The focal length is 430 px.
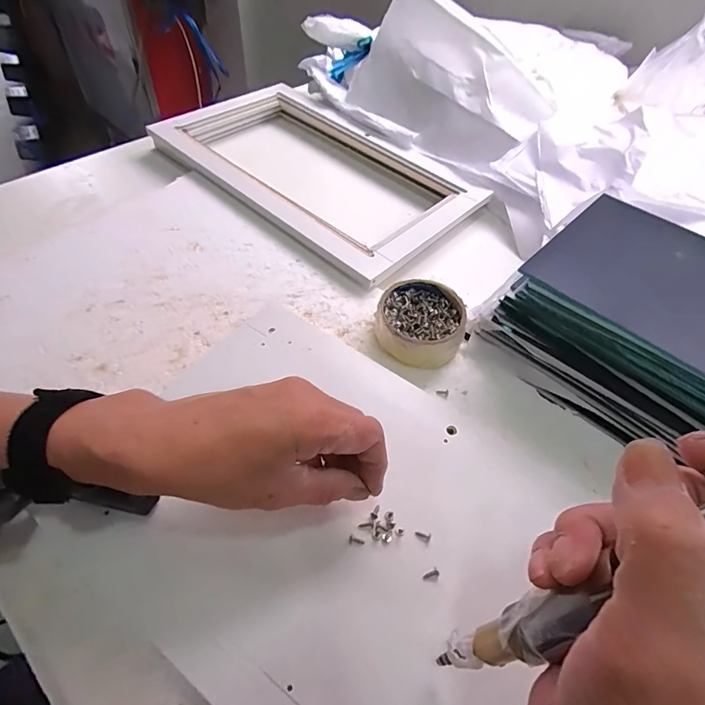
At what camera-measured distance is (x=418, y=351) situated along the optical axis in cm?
39.3

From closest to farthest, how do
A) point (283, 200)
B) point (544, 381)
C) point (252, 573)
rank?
point (252, 573) < point (544, 381) < point (283, 200)

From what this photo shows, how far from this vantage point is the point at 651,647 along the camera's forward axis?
0.381ft

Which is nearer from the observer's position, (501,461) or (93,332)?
(501,461)

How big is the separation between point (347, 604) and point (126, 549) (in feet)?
0.50

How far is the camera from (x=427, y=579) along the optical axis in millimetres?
286

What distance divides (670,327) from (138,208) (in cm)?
65.9

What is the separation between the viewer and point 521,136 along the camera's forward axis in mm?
621

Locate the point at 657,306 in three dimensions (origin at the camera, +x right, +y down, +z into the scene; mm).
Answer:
(342, -52, 480)

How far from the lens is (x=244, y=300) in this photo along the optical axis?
0.45m

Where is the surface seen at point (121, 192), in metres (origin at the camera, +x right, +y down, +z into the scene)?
(-0.311, -0.216, 0.577)

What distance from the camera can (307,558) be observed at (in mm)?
287

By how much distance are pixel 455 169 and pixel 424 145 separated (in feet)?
0.20

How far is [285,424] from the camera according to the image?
0.23m

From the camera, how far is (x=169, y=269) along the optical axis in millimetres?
466

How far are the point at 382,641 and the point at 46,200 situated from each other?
64.9 cm

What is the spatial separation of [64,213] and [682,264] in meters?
0.74

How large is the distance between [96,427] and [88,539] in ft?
0.39

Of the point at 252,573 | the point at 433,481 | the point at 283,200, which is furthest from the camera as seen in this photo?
the point at 283,200

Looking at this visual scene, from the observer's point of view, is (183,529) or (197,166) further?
(197,166)

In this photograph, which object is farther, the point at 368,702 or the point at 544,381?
the point at 544,381

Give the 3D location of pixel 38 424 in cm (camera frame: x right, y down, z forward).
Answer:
(-17.1, 3.9, 23.4)

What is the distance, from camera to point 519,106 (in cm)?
61.9
